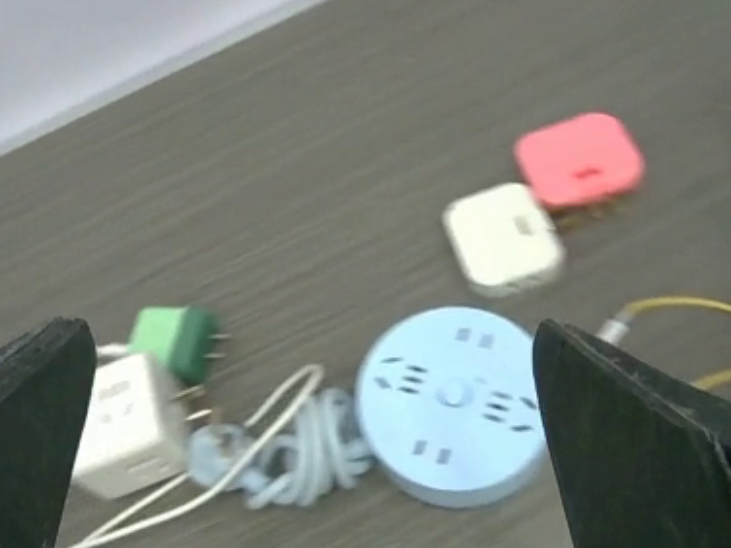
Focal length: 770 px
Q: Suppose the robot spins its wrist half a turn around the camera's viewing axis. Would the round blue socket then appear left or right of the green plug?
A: Left
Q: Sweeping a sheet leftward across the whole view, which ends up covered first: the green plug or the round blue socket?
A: The round blue socket
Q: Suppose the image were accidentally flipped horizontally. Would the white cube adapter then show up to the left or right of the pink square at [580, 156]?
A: Right
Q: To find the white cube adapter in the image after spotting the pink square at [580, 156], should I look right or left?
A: Left
